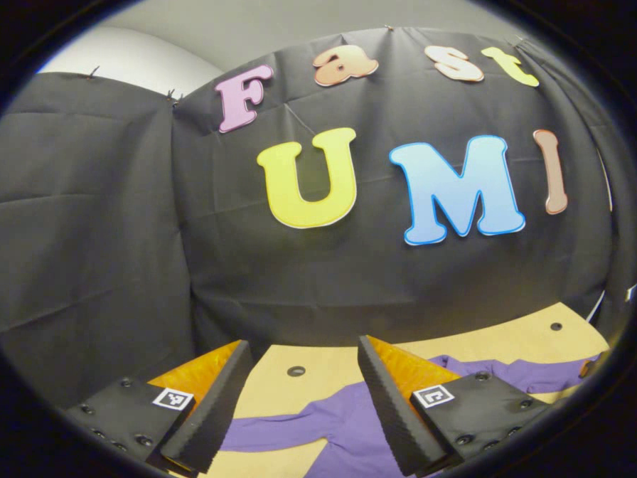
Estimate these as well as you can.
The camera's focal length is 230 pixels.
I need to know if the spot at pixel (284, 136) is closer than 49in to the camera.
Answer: Yes
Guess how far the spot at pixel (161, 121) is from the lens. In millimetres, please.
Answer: I'd say 942mm.
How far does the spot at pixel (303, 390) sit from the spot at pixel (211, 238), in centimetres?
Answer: My estimate is 80.2cm.
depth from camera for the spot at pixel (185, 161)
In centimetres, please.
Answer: The spot at pixel (185, 161) sits about 96.7cm away.
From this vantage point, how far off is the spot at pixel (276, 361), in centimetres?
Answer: 69.7cm, roughly.
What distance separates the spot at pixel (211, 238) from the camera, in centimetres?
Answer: 95.8cm or so.
